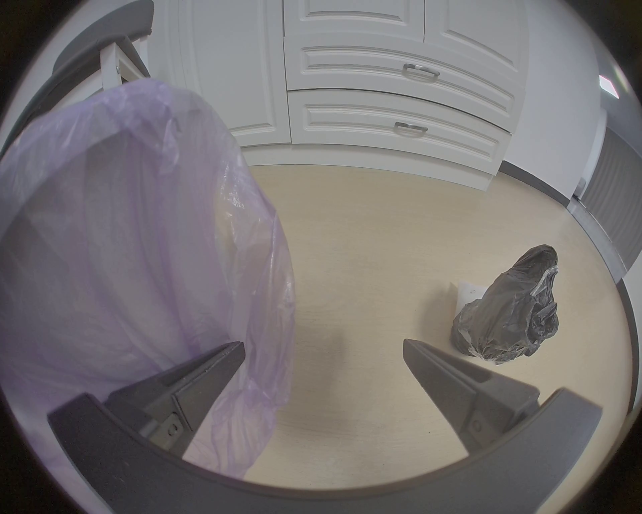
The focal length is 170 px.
Operator: Tell me how far into the scene the point at (342, 318) sits, measured from the camera. Give it in centimetres. A rough figure will do. Answer in a sentence.
Robot: The point at (342, 318) is at a depth of 23 centimetres.
Operator: Check the photo: how much farther is the point at (395, 137) than the point at (388, 348) in centimetres? A rough figure will do. Answer in a sentence.
Robot: Subtracting the depth of the point at (388, 348) from that of the point at (395, 137) gives 27 centimetres.
Operator: Distance of the point at (399, 142) from the lens in centimetres? A rough figure will do. Answer in a sentence.
Robot: Along the camera's viewing axis, the point at (399, 142) is 48 centimetres out.
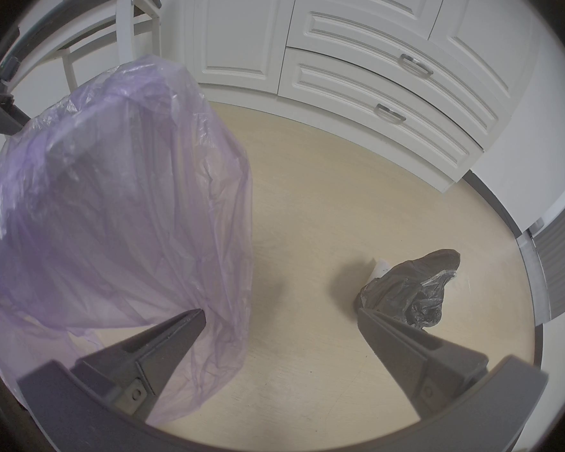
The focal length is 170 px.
Operator: Tell me how far into the scene the point at (380, 248) sits, measured from the camera. Give it in centimetres. A rough figure will do. Answer in a sentence.
Robot: The point at (380, 248) is at a depth of 32 centimetres.
Operator: Distance of the point at (421, 252) from the lens in centimetres? A rough figure will do. Answer in a sentence.
Robot: Along the camera's viewing axis, the point at (421, 252) is 34 centimetres out.
